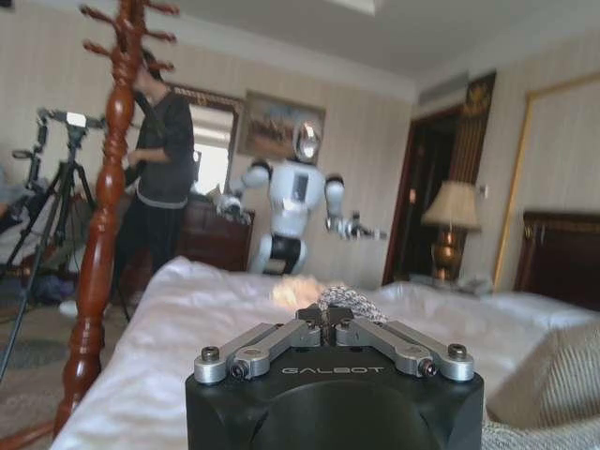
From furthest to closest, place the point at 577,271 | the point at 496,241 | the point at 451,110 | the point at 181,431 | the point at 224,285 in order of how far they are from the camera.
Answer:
the point at 451,110
the point at 496,241
the point at 577,271
the point at 224,285
the point at 181,431

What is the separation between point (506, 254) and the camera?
8.217ft

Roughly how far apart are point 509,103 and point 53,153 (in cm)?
372.8

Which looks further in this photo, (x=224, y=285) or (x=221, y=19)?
(x=221, y=19)

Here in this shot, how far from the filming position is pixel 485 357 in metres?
1.069

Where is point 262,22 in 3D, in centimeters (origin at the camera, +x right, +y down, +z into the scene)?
(-34.2, -181.1, 320.6)

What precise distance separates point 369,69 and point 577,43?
194.5 cm

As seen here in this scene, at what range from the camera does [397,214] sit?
3986 mm

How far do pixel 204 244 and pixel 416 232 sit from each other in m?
2.210

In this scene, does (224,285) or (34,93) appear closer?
(224,285)

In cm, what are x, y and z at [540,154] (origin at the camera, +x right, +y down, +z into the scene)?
(153.4, -49.0, 236.1)

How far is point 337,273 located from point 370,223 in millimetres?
651

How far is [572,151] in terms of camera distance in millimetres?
2161

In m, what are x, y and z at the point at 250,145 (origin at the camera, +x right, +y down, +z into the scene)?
(-0.497, -0.819, 3.580)

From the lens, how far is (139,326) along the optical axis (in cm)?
88.7

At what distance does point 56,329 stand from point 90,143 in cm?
171.1

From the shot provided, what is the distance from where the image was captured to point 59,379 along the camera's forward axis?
172.0 centimetres

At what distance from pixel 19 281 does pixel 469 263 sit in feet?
10.789

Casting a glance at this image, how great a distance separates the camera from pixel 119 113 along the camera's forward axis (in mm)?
1121

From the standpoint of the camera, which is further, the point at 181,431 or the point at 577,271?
the point at 577,271

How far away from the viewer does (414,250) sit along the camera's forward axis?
3981 mm

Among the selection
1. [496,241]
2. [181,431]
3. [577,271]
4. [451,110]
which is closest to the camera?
[181,431]

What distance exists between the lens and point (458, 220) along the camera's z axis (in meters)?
2.588
